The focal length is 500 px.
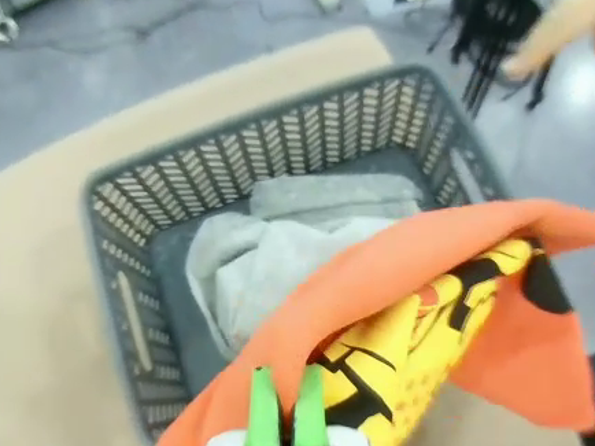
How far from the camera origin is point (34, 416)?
42.4cm

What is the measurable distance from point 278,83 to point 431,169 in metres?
0.196

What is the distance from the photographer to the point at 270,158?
43.8cm

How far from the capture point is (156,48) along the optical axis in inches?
66.65

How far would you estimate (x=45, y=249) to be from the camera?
19.21 inches

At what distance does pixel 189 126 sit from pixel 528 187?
1.204 m

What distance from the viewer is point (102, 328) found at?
45.2cm

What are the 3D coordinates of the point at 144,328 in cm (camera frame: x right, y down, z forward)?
(-12.3, 8.2, 38.0)

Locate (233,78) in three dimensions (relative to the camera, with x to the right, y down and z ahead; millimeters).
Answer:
(-71, -162, 544)

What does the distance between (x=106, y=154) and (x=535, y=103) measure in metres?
1.382

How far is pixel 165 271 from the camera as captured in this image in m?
0.466

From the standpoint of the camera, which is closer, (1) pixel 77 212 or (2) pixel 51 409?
(2) pixel 51 409

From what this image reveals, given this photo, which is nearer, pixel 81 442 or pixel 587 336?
pixel 81 442

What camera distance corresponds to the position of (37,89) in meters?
1.681

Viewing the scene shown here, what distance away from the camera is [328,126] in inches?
16.67

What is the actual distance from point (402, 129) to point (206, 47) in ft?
4.548

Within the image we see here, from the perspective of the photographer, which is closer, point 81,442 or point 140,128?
point 81,442
